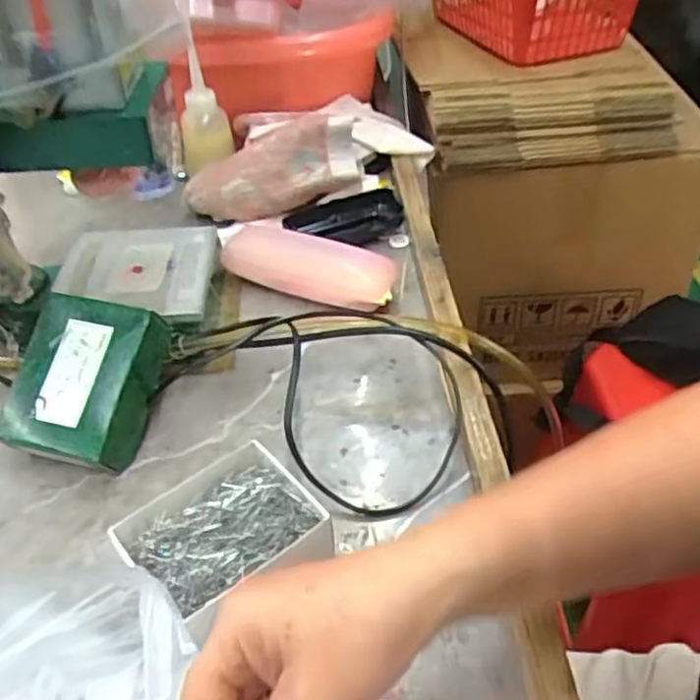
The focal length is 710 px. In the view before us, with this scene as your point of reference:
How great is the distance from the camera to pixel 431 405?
20.06 inches

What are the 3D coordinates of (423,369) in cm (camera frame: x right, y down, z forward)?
(5.5, 1.4, 53.3)

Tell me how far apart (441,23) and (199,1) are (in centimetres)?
33.6

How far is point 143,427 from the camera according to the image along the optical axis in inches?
19.29

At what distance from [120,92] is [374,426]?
0.272 metres

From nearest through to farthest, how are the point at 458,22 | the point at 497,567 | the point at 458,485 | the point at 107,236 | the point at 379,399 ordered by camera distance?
the point at 497,567 → the point at 458,485 → the point at 379,399 → the point at 107,236 → the point at 458,22

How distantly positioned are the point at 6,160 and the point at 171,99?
0.401ft

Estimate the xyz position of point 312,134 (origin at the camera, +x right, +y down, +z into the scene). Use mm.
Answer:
(-34, -196, 640)

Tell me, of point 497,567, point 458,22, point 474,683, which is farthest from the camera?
point 458,22

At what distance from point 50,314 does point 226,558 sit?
218 mm

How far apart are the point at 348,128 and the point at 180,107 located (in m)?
0.177

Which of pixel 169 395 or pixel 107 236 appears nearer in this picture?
pixel 169 395

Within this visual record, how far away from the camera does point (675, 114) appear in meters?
0.723

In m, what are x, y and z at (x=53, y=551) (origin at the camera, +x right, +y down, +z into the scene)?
(-0.179, 0.122, 0.428)

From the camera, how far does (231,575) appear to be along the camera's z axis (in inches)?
14.68

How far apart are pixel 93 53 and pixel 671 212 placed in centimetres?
63.8

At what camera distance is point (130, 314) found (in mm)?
465

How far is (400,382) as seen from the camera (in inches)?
20.67

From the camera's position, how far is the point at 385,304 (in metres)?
0.561

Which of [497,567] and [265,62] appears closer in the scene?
[497,567]

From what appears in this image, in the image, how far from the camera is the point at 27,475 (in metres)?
0.478

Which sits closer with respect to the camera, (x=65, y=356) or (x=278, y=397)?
(x=65, y=356)

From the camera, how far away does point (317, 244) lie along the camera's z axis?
0.587 m
